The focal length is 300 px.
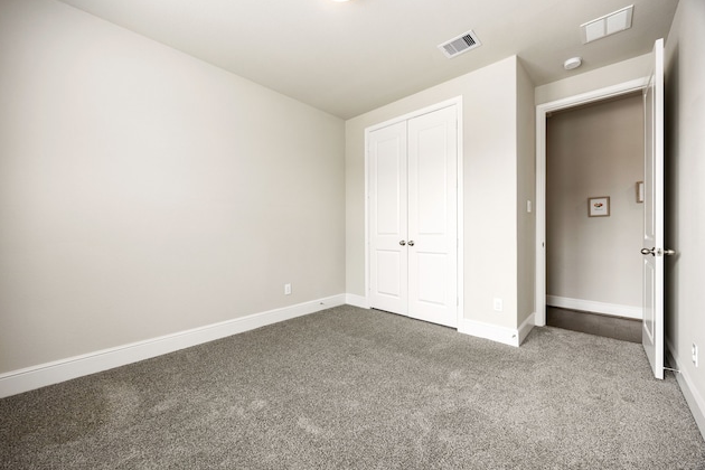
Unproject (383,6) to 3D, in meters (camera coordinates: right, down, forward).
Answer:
(0.23, -1.68, 2.22)

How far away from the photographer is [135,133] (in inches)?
99.6

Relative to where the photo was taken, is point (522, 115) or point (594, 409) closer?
point (594, 409)

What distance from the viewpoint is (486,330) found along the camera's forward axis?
120 inches

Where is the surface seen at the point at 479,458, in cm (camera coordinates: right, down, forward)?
(60, 106, 144)

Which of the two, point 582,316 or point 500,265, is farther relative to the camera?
point 582,316

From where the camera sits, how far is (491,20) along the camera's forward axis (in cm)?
238

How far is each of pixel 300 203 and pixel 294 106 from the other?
120 cm

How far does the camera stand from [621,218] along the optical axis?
381 cm

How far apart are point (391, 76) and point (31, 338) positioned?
3753 mm

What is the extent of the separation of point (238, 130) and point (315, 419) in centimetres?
282

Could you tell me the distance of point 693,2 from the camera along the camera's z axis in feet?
6.07

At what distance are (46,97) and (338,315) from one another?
3.30m

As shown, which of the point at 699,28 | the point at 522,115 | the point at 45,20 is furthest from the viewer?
the point at 522,115

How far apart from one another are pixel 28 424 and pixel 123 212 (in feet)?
4.83

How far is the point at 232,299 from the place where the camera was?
10.5 ft

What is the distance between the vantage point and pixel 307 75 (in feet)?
10.6

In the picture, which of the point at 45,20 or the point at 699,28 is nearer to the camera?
the point at 699,28

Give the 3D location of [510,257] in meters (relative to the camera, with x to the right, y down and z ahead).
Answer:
(1.50, 0.22, 2.90)

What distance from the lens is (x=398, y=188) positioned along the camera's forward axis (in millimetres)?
3849

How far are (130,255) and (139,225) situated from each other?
0.85 ft

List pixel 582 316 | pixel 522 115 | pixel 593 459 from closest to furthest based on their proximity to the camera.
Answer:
pixel 593 459 → pixel 522 115 → pixel 582 316

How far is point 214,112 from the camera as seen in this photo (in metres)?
3.03
